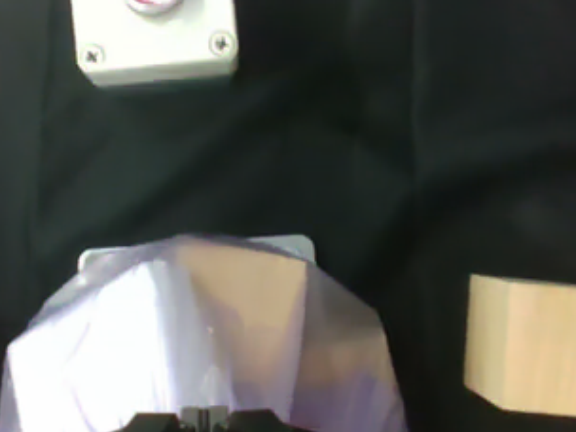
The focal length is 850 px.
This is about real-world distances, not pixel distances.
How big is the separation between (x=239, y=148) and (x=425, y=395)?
165 mm

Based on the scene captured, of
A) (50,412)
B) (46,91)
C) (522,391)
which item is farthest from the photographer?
(46,91)

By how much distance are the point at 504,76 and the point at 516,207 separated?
7.1 cm

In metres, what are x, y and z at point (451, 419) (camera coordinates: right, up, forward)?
(0.087, -0.108, 0.471)

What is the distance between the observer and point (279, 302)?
37.7cm

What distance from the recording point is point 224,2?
15.06 inches

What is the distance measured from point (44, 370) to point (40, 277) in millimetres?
93

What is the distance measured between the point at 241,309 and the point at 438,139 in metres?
0.164

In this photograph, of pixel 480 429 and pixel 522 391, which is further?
pixel 480 429

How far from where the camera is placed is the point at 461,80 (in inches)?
18.50

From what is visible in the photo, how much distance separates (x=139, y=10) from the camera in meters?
0.370

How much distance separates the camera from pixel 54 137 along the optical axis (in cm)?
45.3

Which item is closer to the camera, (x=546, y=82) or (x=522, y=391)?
(x=522, y=391)

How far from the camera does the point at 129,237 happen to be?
45.6cm

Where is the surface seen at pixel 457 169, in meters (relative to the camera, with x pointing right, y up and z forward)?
(0.091, 0.025, 0.469)

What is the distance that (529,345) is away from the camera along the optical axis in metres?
0.419

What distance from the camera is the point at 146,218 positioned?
17.97 inches

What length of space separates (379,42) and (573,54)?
0.104 meters

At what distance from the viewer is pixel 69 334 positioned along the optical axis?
365 mm

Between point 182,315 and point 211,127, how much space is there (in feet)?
0.471

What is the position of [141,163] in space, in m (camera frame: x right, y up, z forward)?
(-0.079, 0.028, 0.457)

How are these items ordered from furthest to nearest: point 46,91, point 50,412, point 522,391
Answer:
point 46,91 > point 522,391 > point 50,412
